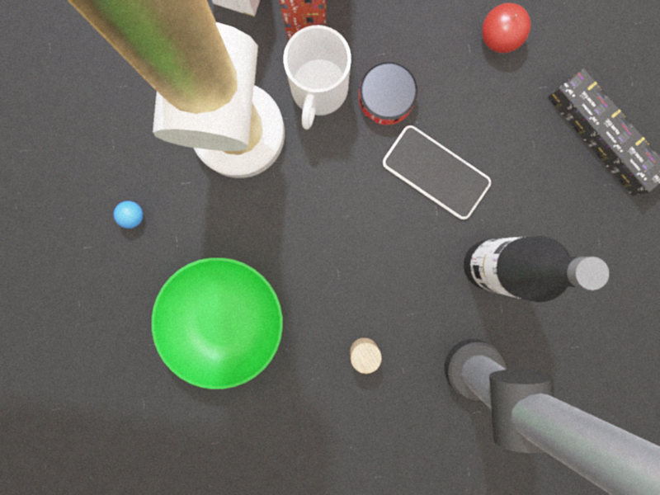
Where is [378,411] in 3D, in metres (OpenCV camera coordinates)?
(0.073, 0.249, 0.749)

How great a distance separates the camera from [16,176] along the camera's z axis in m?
0.756

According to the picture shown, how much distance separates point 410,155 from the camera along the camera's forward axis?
2.442ft

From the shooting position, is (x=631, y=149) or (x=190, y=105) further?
(x=631, y=149)

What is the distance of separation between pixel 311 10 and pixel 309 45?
56 millimetres

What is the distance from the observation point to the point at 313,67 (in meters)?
0.751

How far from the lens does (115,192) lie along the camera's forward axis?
75.5 cm

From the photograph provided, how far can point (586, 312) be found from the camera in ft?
2.456

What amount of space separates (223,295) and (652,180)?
2.131 feet

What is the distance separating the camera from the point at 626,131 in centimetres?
70.8

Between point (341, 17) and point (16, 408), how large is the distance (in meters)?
0.778

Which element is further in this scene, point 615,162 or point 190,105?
point 615,162

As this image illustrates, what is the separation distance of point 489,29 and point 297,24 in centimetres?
27.6

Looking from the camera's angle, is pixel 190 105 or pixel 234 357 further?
pixel 234 357

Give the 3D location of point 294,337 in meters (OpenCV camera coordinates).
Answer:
(-0.053, 0.136, 0.751)

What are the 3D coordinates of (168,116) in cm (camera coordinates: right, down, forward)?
(-16.7, -13.5, 51.0)

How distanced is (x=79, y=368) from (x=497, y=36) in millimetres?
791

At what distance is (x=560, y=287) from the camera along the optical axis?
1.697 ft

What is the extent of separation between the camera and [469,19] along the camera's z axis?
0.754 m

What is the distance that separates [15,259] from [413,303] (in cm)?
61.3

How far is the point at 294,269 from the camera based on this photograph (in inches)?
29.61
